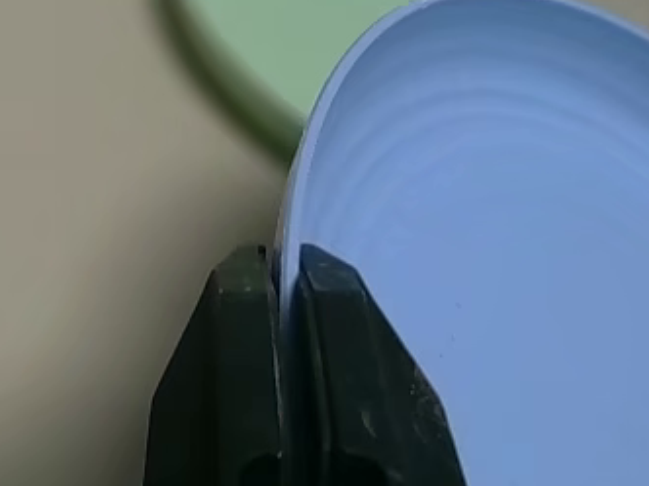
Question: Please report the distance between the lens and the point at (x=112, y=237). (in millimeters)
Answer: 207

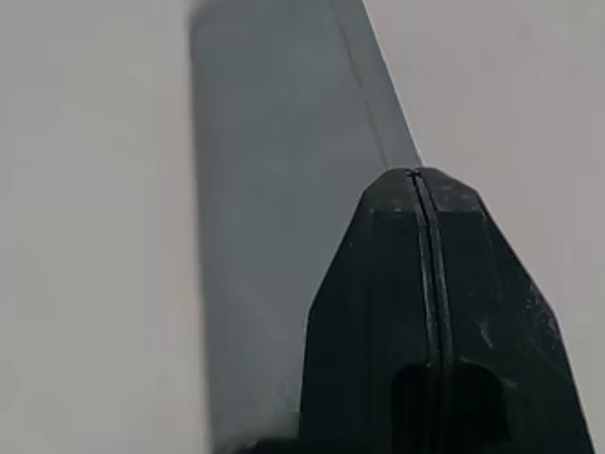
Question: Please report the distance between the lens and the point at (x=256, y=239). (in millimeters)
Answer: 165

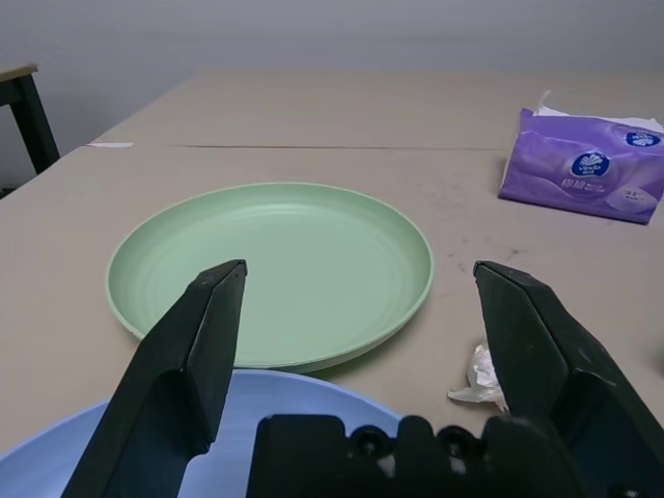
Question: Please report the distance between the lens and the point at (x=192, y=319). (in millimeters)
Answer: 88

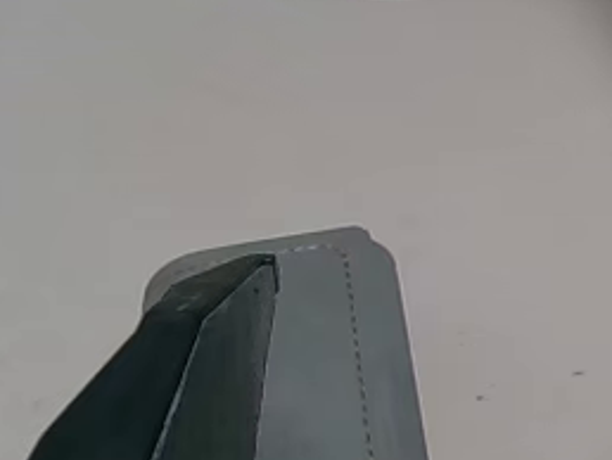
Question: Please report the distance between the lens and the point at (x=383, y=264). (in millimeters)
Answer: 216

